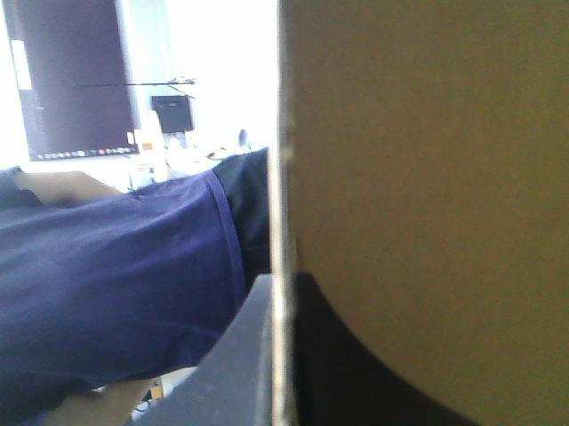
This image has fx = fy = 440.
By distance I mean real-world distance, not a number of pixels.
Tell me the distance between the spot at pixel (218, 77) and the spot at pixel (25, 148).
195.5 centimeters
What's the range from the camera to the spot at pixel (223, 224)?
83.4 centimeters
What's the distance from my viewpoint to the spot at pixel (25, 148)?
421.3 centimeters
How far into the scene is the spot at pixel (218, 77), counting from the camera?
411.5 centimeters
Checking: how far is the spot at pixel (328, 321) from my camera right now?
9.0 centimeters
